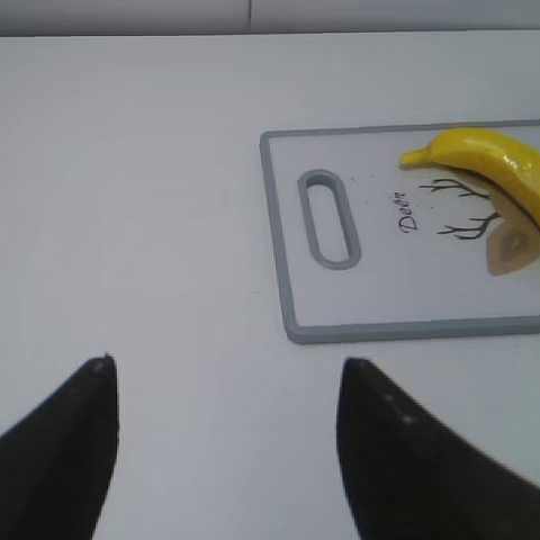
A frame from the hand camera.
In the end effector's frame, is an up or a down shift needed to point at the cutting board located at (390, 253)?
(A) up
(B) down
B

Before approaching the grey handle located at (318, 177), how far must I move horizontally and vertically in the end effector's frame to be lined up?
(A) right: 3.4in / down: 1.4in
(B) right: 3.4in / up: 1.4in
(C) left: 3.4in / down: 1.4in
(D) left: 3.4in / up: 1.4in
A

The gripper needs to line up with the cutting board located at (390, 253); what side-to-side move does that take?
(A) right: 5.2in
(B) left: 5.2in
A

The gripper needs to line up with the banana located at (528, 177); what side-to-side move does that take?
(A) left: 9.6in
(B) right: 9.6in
B

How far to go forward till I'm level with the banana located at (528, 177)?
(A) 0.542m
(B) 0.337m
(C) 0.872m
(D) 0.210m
B

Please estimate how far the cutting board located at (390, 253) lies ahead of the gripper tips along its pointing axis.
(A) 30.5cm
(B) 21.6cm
A

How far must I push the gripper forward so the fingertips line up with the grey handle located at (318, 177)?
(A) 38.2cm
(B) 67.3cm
A

